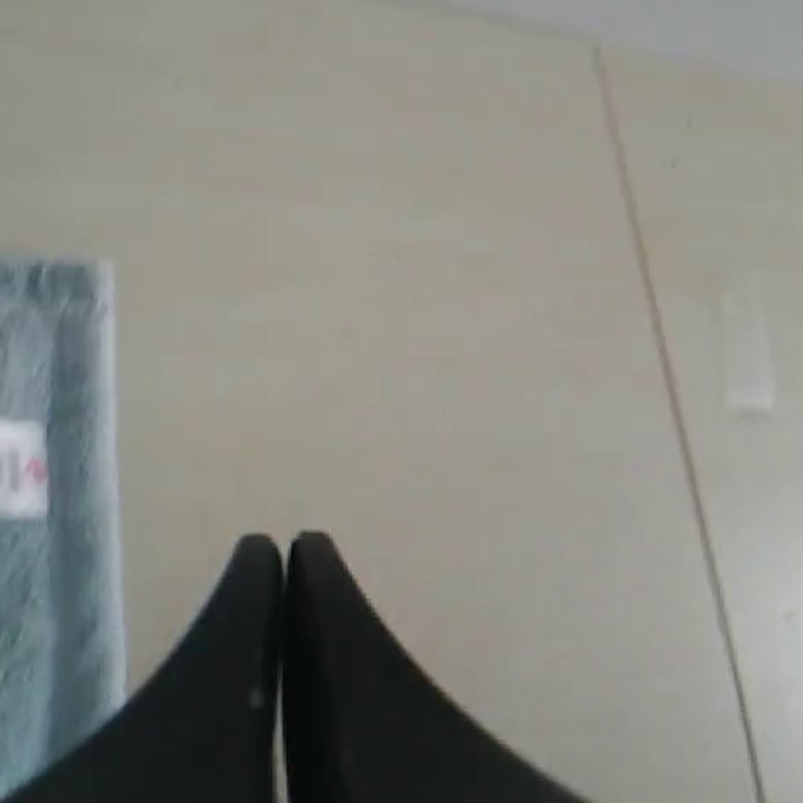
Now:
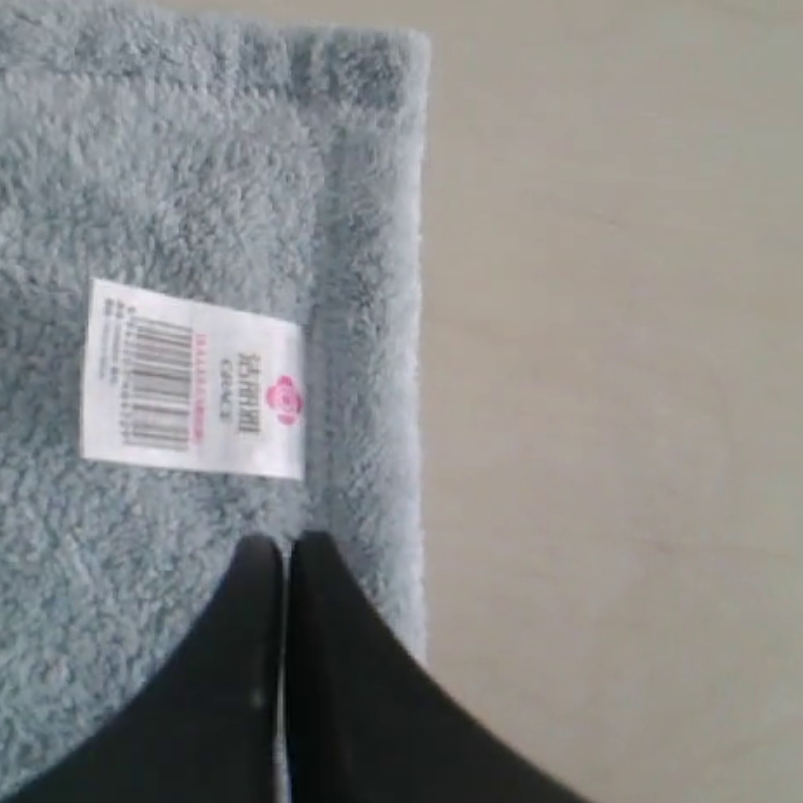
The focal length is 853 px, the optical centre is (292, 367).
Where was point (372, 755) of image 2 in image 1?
on the gripper
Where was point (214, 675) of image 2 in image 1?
on the gripper
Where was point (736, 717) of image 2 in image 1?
hidden
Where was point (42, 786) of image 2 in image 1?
on the gripper
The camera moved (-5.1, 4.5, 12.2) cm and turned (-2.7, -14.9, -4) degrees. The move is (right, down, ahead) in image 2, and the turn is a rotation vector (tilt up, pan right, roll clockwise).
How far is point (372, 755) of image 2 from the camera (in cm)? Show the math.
In image 1: it moves with the camera, so can't triangulate
Depth ≈ 6.8 cm
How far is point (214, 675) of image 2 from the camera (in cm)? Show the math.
In image 1: it moves with the camera, so can't triangulate
Depth ≈ 8.0 cm
